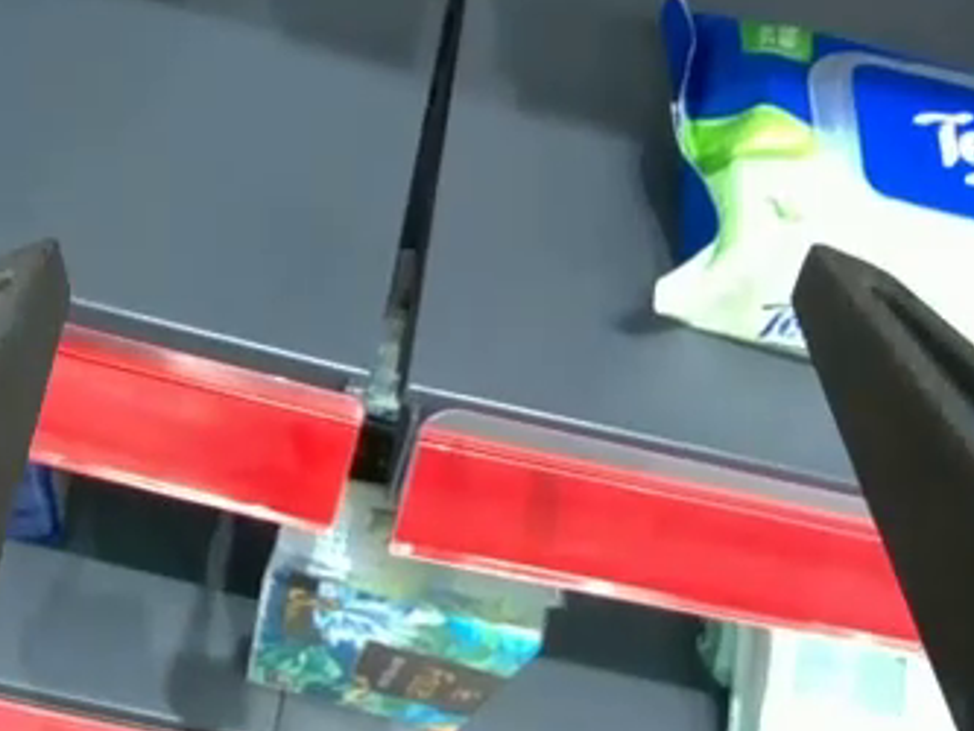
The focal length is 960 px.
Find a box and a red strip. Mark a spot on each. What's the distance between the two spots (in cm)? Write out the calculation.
Box: pixel (393, 638), depth ≈ 48.3 cm
Red strip: pixel (633, 536), depth ≈ 26.1 cm
Offset across the image ≈ 12.0 cm
Depth offset = 48.3 − 26.1 = 22.2 cm
Total distance = √(offset across the image² + depth offset²) = √(12.0² + 22.2²) = 25.2 cm
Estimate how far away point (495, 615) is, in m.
0.45
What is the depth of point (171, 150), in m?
0.30
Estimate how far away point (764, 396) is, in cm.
27.7
